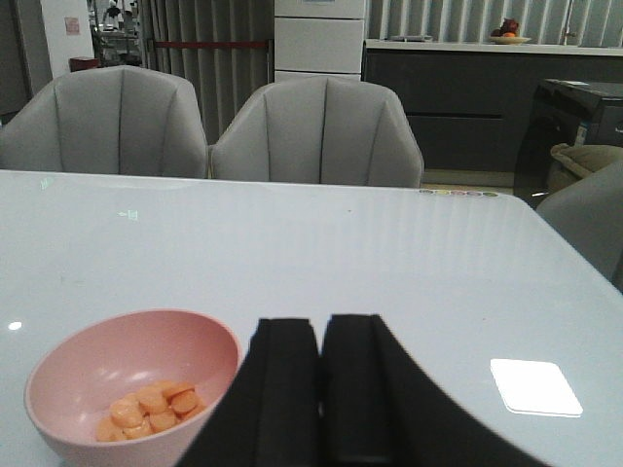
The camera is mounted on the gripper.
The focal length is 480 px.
Prompt: The spot at (611, 111) is it farther from camera than the spot at (521, 311)?
(A) No (B) Yes
Response: B

Prompt: How far would I have to move to get from the spot at (521, 311) to the spot at (604, 274) in a straight line?
(A) 31.9 cm (B) 8.7 cm (C) 16.6 cm
Response: A

Prompt: For my depth test, please say which of the spot at (66, 321) and the spot at (386, 116) is the farther object.
(A) the spot at (386, 116) (B) the spot at (66, 321)
Response: A

Prompt: Does the spot at (376, 141) fall at a range of less than 200 cm from the camera?
(A) No (B) Yes
Response: B

Prompt: Does the gap between the lens and the spot at (604, 274) exceed 100 cm?
(A) Yes (B) No
Response: B

